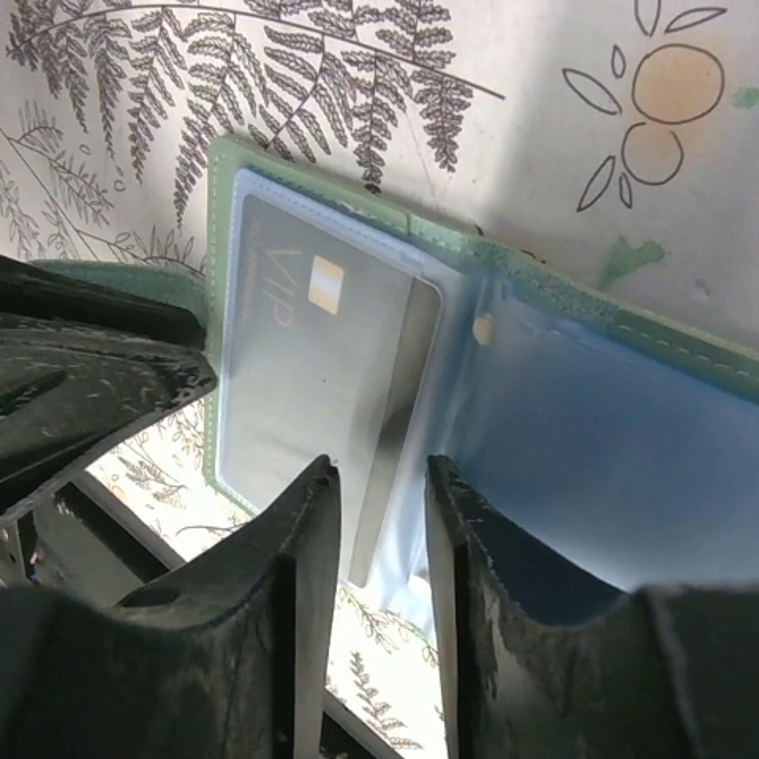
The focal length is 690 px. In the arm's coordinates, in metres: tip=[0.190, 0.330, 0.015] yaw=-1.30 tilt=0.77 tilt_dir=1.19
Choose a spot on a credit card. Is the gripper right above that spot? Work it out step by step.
Credit card: pixel (324, 380)
Where the gripper would land: (396, 461)
Offset right in the picture ≈ -0.020 m
Offset up in the picture ≈ 0.015 m
Picture right, in the arm's axes = (cos(yaw), sin(yaw)) = (cos(-1.30), sin(-1.30)) = (0.267, -0.964)
Picture up, in the arm's axes = (-sin(yaw), cos(yaw)) = (0.964, 0.267)
Move = offset right · picture right + offset up · picture up = -0.020 · (0.267, -0.964) + 0.015 · (0.964, 0.267) = (0.009, 0.023) m
Goal = tip + move = (0.190, 0.330) + (0.009, 0.023) = (0.199, 0.353) m
Distance to move = √(0.009² + 0.023²) = 0.025 m
Lined up (within 0.02 m)? 0.025 ≥ 0.02, so no
